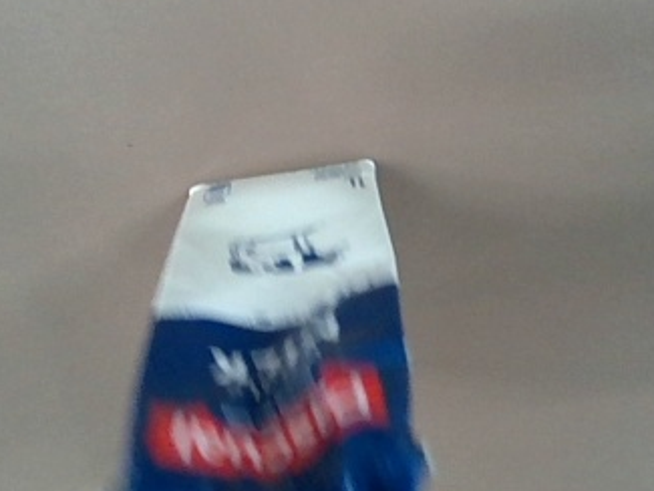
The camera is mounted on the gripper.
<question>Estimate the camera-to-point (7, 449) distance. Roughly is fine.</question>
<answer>14 inches.</answer>
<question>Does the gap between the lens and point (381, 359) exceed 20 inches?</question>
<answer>No.</answer>
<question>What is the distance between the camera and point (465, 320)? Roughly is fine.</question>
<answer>13 inches.</answer>
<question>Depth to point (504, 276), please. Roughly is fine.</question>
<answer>13 inches.</answer>
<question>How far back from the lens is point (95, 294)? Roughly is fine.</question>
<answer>13 inches.</answer>
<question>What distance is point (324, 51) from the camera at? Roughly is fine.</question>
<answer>12 inches.</answer>
